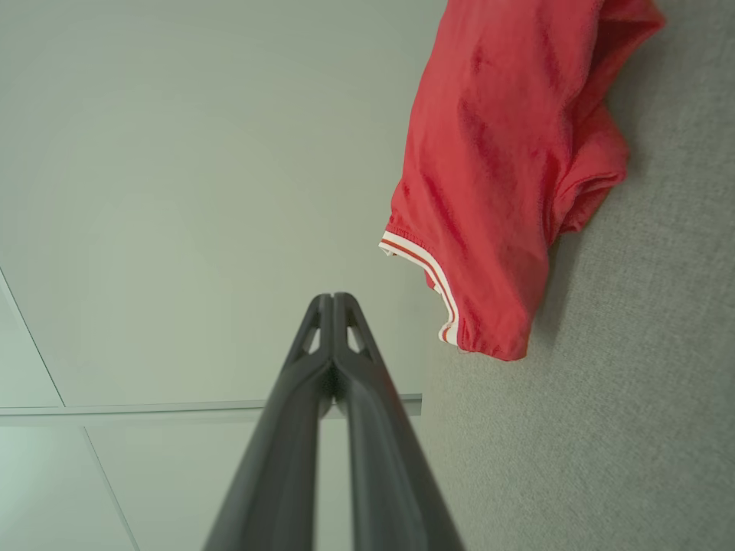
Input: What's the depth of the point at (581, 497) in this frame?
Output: 181 millimeters
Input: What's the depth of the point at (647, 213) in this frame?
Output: 137 millimeters
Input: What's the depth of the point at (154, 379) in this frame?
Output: 557 millimeters
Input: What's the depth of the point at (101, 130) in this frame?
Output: 412 millimeters
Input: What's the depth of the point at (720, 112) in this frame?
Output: 112 millimeters
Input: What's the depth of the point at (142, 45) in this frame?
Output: 384 millimeters
